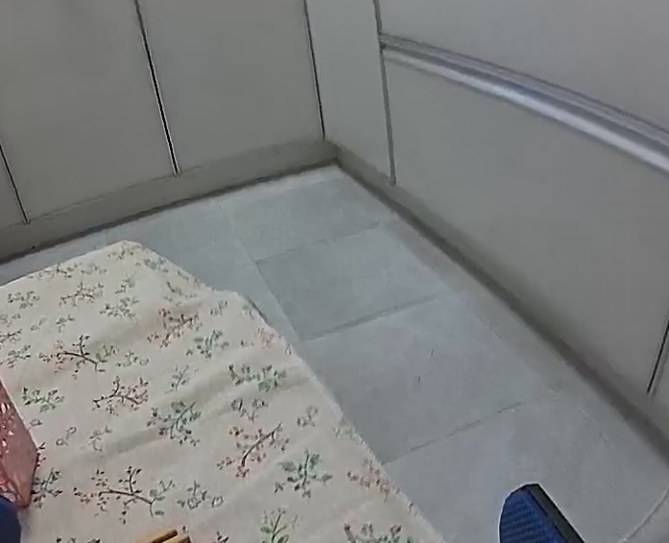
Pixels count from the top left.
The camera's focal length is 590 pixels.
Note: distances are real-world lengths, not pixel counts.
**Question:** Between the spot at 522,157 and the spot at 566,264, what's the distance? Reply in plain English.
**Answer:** About 166 mm.

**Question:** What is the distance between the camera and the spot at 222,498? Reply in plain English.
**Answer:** About 412 mm from the camera.

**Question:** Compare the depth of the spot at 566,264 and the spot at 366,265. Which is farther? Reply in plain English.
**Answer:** The spot at 366,265 sits farther back.

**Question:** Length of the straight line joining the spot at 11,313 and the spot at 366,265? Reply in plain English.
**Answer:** Looks like 707 mm.

